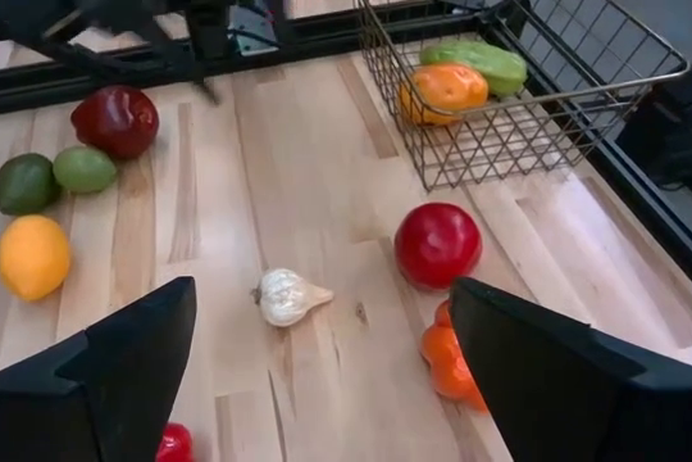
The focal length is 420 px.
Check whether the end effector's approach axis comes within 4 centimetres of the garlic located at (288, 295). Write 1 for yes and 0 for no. 0
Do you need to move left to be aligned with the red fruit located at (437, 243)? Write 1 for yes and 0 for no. 0
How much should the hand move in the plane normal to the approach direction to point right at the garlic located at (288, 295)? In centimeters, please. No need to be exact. The sideways and vertical offset from the gripper's axis to the garlic located at (288, 295) is 1 centimetre to the left and 11 centimetres down.
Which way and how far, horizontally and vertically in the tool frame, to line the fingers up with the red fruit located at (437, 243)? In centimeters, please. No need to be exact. You'd move 10 centimetres to the right and 7 centimetres down.
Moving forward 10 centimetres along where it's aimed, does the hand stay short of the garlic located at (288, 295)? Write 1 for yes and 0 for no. 1
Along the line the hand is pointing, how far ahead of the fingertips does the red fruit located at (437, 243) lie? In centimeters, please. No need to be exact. Looks like 20 centimetres.
